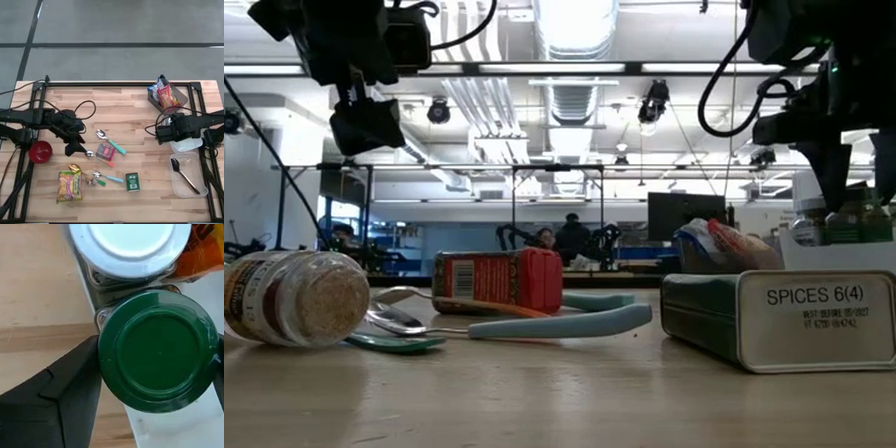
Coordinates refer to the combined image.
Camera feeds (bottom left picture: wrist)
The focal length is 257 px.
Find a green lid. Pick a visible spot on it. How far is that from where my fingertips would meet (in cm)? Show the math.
Where the fingertips would meet: pixel (161, 349), depth ~ 10.9 cm
Green lid: pixel (156, 351), depth ~ 9.0 cm
Ahead = object depth - fingertip depth = 9.0 - 10.9 = -1.9 cm
Right of the fingertips ~ -0.4 cm
Down from the fingertips ~ -0.2 cm
Straight-line distance = sqrt(ahead**2 + right**2 + down**2) = sqrt((-1.9)**2 + (-0.4)**2 + (-0.2)**2) = 2.0 cm
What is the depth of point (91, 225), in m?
0.09
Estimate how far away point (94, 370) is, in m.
0.09
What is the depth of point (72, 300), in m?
0.20
